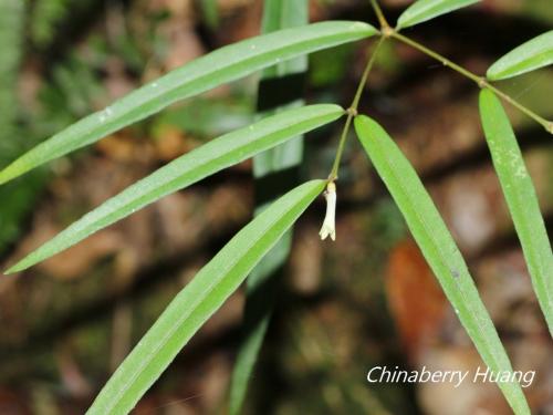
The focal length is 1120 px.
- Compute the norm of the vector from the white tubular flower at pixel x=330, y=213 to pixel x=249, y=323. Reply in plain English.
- The distance separating the white tubular flower at pixel x=330, y=213 and pixel x=249, y=323 is roughly 5.8cm.
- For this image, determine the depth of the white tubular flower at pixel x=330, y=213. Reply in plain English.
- Along the camera's viewing axis, the white tubular flower at pixel x=330, y=213 is 23.2cm out.
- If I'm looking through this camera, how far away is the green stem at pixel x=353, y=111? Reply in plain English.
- The camera is separated from the green stem at pixel x=353, y=111 by 25.7cm.
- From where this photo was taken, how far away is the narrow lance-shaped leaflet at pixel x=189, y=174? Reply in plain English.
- Looking through the camera, the narrow lance-shaped leaflet at pixel x=189, y=174 is about 23.8cm away.
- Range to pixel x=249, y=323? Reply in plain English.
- Pixel x=249, y=323 sits 28.0cm from the camera.
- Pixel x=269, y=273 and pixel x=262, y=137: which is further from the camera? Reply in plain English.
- For pixel x=269, y=273 versus pixel x=262, y=137, the deeper object is pixel x=269, y=273.
